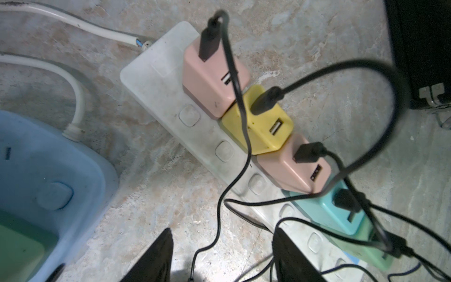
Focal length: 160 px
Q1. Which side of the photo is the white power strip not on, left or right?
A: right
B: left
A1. A

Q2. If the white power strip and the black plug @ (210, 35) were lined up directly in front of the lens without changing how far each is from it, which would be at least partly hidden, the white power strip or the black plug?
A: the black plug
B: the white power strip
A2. B

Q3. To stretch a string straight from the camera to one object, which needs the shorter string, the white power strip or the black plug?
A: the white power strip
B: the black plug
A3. B

